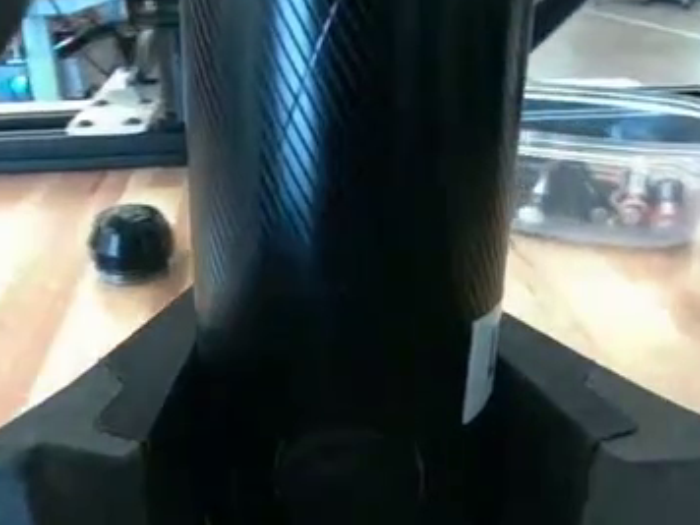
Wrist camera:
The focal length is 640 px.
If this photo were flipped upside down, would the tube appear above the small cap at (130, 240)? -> no
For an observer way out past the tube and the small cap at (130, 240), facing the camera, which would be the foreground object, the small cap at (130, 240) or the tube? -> the small cap
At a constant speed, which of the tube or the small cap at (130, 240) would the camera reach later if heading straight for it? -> the small cap
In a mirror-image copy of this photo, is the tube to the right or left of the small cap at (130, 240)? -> left
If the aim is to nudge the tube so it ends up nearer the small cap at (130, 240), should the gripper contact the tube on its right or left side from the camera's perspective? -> right
